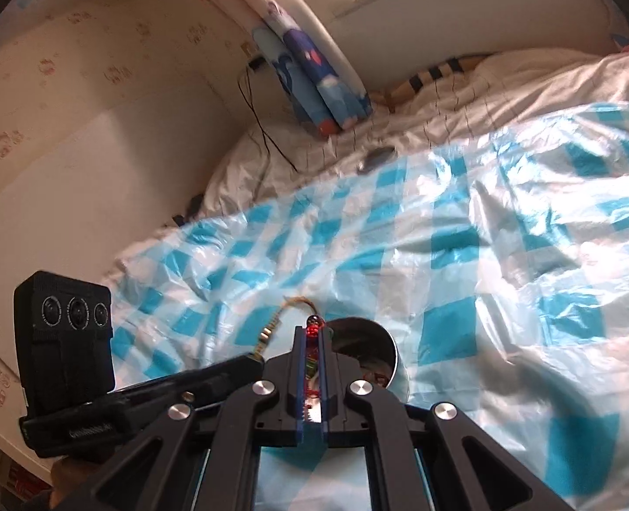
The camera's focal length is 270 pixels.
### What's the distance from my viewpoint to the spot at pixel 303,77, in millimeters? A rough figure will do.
681 mm

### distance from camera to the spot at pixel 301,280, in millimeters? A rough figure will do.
365 mm

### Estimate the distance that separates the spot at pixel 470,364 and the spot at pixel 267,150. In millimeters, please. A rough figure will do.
783 mm

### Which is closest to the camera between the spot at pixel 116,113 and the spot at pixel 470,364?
the spot at pixel 470,364

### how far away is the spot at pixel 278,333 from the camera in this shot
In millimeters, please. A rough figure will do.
294 mm

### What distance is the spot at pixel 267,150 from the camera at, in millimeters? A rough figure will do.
782 mm

